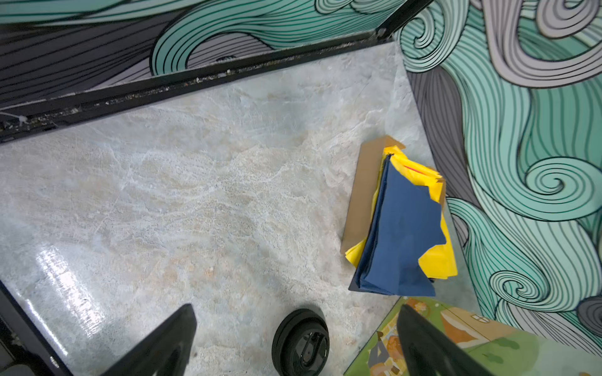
> Quick sanity check: is the black round plastic sip lid closer than 32 centimeters to the end effector tips? Write 1 for yes and 0 for no.
1
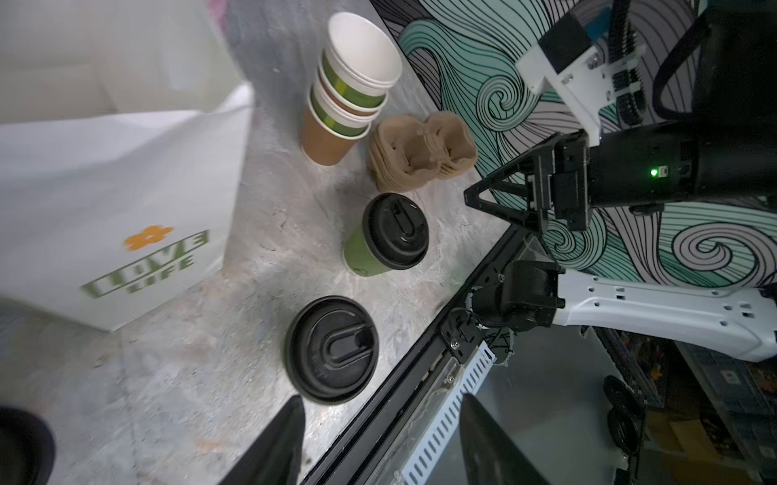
> Quick sanity check: is the black round plastic sip lid near (330, 356) closer than 10 centimeters to the end effector tips? Write 1 for yes and 0 for no.
0
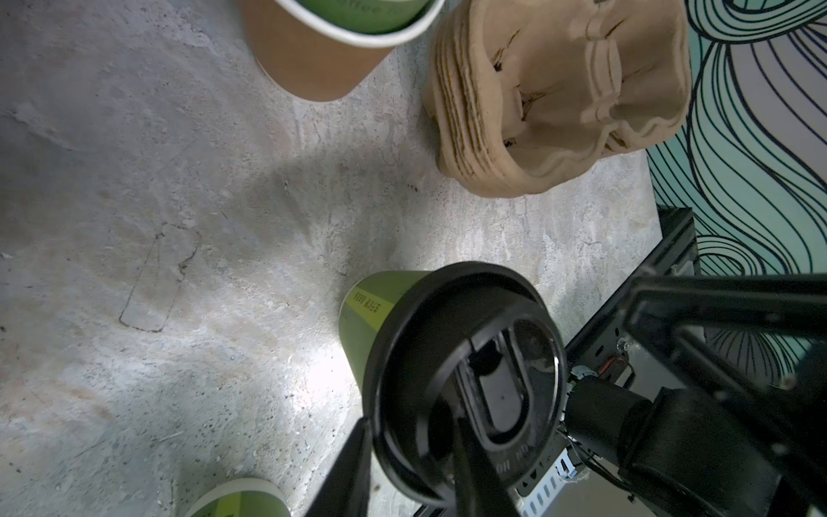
> Quick sanity check: is the cup near (317, 58) closer than 9 centimeters to the end effector tips? Write 1 for yes and 0 for no.
0
